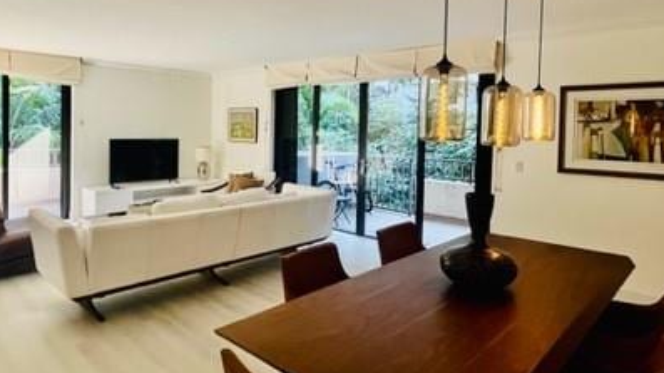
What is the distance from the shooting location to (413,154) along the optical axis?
231 inches

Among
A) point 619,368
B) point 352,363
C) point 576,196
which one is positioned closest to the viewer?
point 352,363

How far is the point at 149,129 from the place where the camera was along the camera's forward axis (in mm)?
7136

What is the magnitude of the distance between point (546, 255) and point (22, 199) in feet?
20.6

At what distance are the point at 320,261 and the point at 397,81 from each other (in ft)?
12.6

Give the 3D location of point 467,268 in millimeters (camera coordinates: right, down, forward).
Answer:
(571, 342, 2108)

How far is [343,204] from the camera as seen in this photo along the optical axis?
6.63m

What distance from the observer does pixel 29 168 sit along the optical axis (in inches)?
236

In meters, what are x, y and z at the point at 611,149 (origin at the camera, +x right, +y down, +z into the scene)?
(2.39, -0.34, 4.26)

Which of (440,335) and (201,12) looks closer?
(440,335)

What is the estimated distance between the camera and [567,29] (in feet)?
13.8

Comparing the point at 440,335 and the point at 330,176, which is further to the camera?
the point at 330,176

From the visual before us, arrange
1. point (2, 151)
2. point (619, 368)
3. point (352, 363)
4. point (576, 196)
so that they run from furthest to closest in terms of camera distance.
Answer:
1. point (2, 151)
2. point (576, 196)
3. point (619, 368)
4. point (352, 363)

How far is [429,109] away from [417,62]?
3.17 meters

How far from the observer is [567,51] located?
439cm

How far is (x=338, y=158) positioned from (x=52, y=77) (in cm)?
401

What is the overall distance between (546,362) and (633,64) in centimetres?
354

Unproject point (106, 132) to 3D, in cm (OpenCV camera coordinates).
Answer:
(-338, -80, 659)

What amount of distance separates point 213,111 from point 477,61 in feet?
15.5

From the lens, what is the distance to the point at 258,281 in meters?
4.44

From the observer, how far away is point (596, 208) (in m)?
4.39

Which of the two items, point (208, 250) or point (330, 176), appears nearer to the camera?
point (208, 250)

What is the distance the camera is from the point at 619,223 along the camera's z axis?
4299mm
